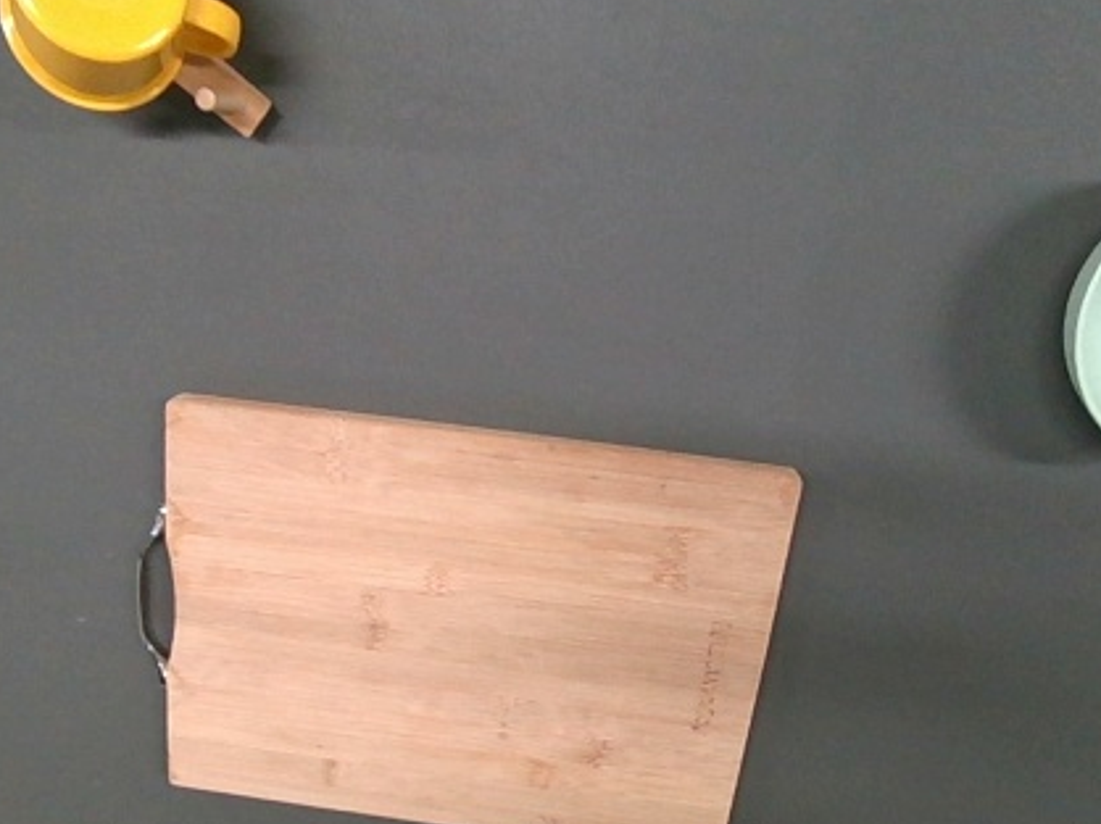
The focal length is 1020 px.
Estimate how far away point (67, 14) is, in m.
0.380
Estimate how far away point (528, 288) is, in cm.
50.7
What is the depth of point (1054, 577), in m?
0.532
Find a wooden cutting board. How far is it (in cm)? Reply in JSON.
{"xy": [451, 625], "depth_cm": 55.7}
